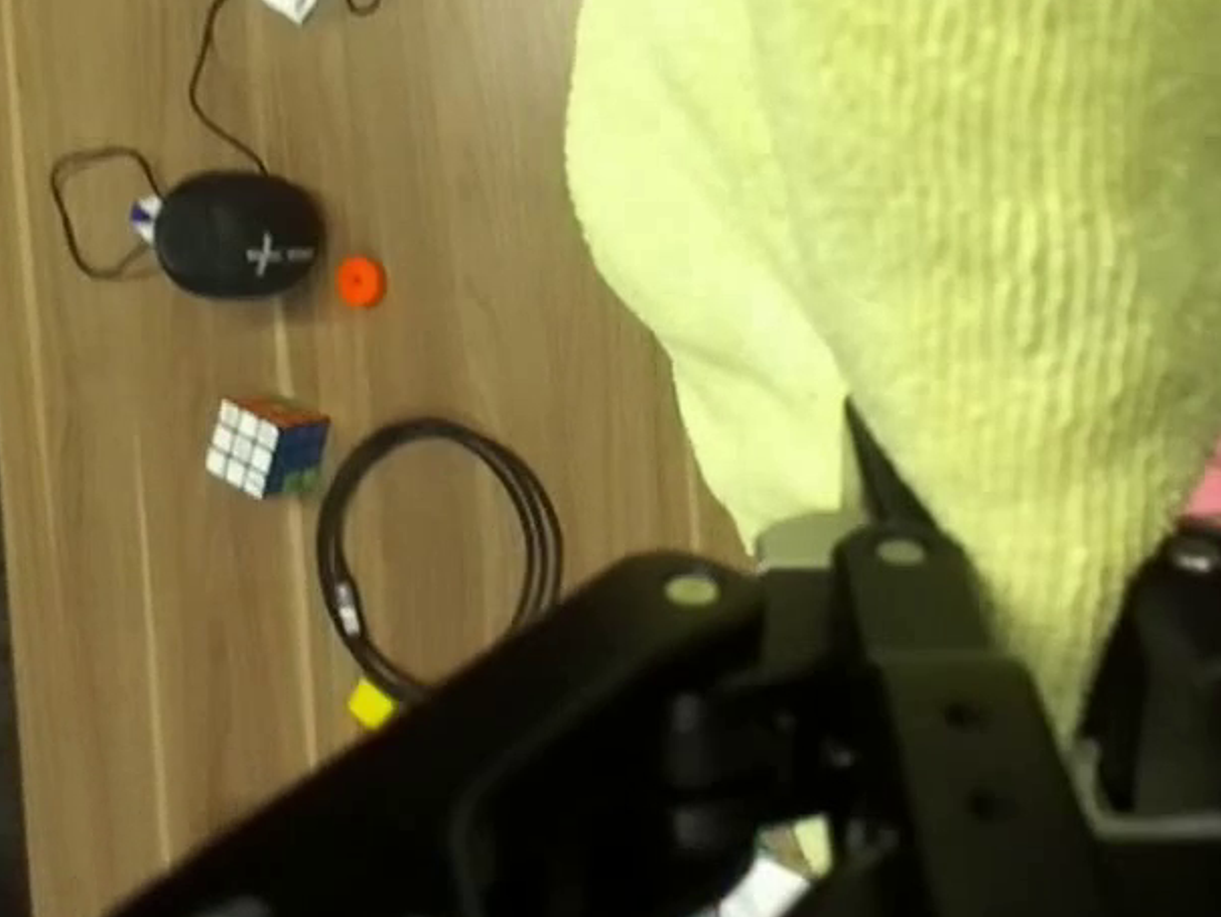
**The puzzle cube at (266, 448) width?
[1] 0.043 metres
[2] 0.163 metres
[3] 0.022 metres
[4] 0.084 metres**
4

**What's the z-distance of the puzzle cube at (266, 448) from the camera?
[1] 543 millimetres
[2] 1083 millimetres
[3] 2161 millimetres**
2

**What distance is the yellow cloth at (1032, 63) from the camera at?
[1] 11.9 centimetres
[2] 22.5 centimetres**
1

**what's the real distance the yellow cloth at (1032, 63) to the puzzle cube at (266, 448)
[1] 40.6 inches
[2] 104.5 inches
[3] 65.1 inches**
1

